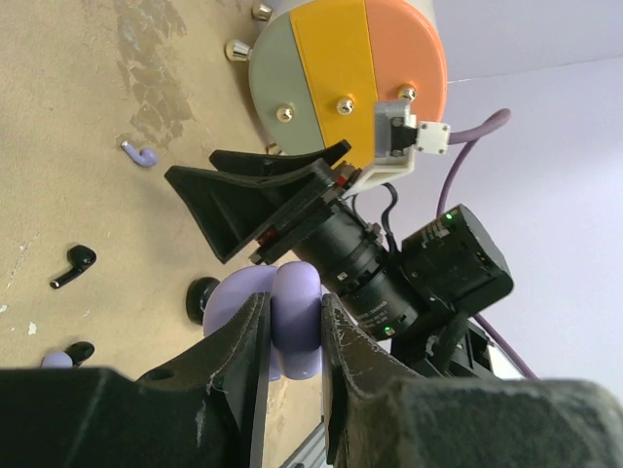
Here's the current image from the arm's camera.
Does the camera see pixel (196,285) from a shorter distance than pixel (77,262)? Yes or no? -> No
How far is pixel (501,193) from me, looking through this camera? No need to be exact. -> About 78 cm
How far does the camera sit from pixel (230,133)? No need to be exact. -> About 46 cm
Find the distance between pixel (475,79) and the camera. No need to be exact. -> About 83 cm
